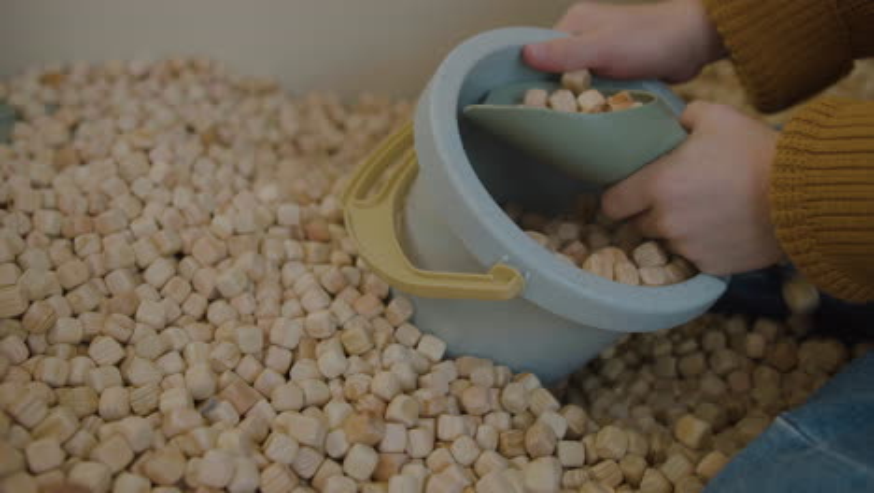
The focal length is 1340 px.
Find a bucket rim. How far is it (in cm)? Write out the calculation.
Position in the image: (508, 234)
Edges: (426, 88), (639, 331)
Size in pixels = √((639 - 426)² + (331 - 88)²) = 323 px
Actual size ≈ 14.2 cm
Depth = focal length · actual size / size in pixels = 1340 · 14.2 / 323 = 58.9 cm
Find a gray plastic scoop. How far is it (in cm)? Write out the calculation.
Position in the image: (583, 131)
Edges: (464, 112), (682, 140)
Size in pixels = √((682 - 464)² + (140 - 112)²) = 220 px
Actual size ≈ 10.2 cm
Depth = focal length · actual size / size in pixels = 1340 · 10.2 / 220 = 62.1 cm
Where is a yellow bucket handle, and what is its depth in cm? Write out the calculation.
Position in the image: (385, 232)
Edges: (355, 172), (482, 299)
Size in pixels = √((482 - 355)² + (299 - 172)²) = 180 px
Actual size ≈ 8.6 cm
Depth = focal length · actual size / size in pixels = 1340 · 8.6 / 180 = 64.0 cm
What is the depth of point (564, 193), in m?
0.694
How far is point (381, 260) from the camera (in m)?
0.623
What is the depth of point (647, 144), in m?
0.621
